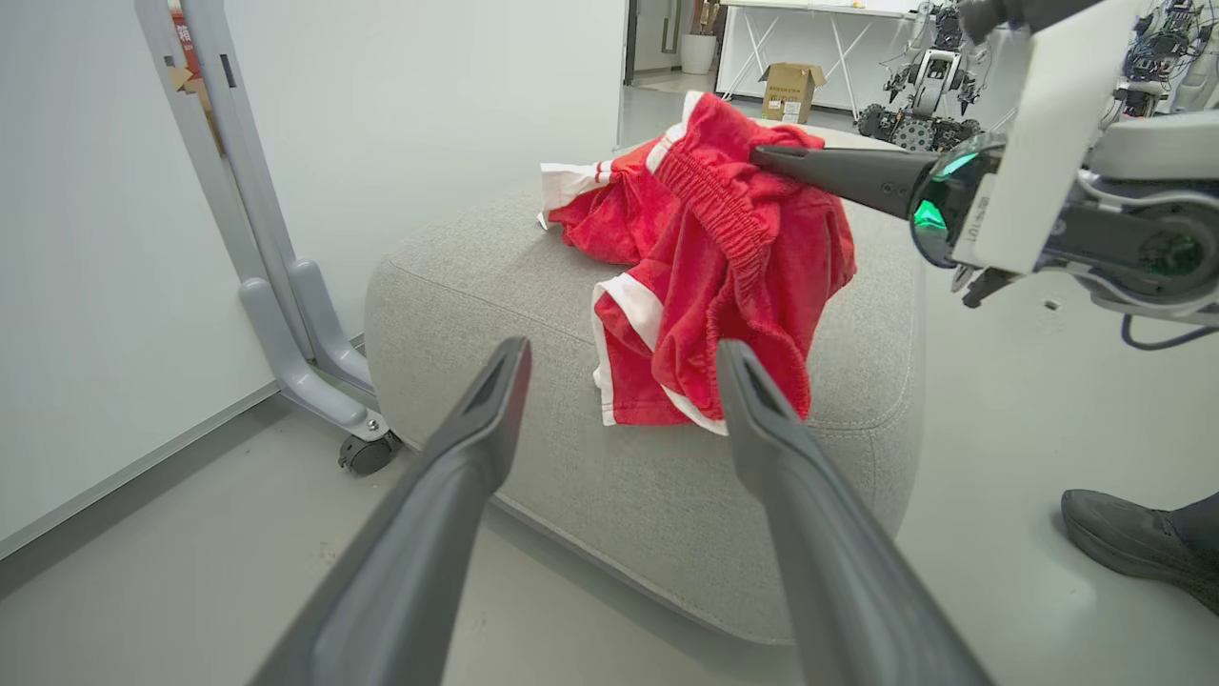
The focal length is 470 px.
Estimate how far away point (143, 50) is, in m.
0.454
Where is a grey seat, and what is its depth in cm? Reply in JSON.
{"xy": [629, 489], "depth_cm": 39.5}
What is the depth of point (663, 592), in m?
0.446
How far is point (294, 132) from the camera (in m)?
0.616
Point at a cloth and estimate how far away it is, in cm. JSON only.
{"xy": [729, 236], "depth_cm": 23.2}
